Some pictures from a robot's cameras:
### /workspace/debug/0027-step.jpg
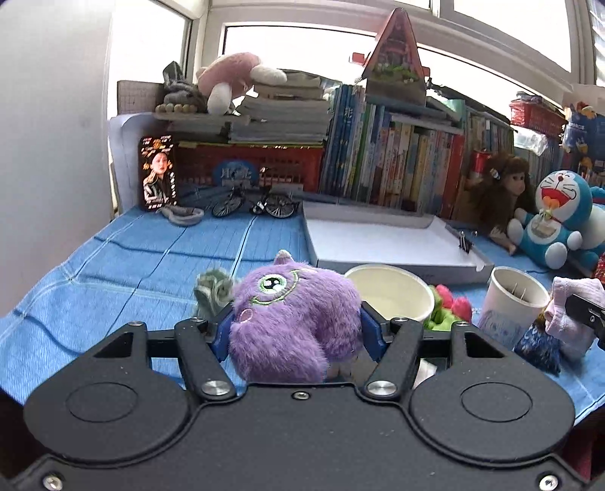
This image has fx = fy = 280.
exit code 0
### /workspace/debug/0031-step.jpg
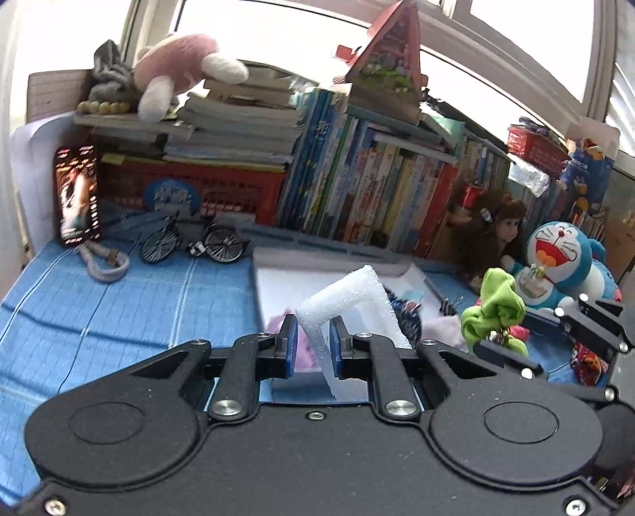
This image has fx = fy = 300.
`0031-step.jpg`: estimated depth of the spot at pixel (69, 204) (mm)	345
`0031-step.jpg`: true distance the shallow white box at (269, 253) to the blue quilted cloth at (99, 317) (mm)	267
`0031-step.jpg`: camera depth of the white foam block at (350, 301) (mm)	143
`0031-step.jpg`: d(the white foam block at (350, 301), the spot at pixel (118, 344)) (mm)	268
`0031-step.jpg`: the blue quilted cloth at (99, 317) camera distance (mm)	274
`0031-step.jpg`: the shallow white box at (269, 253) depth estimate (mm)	454
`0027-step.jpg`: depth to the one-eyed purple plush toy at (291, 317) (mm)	119
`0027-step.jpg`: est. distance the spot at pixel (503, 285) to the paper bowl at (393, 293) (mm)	147
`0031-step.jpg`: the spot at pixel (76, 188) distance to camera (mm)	348
